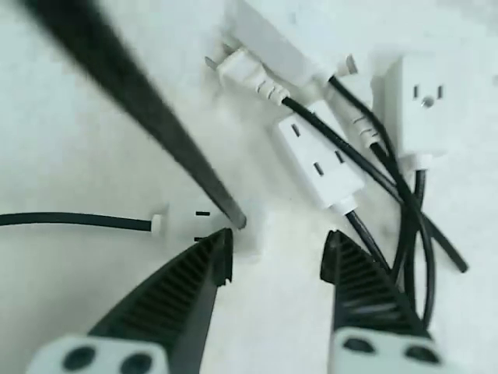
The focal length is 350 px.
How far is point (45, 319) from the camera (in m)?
0.172
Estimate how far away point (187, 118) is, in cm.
18.7
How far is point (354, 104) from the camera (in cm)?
17.6
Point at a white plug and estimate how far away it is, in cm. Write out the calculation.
Location: (419, 95)
Edges: (420, 54), (420, 169)
Size in the image = 169 - 54 = 115 px
Real size ~ 5.6 cm
Distance = focal length * real size / size in the image = 350 * 5.6 / 115 = 17.0 cm
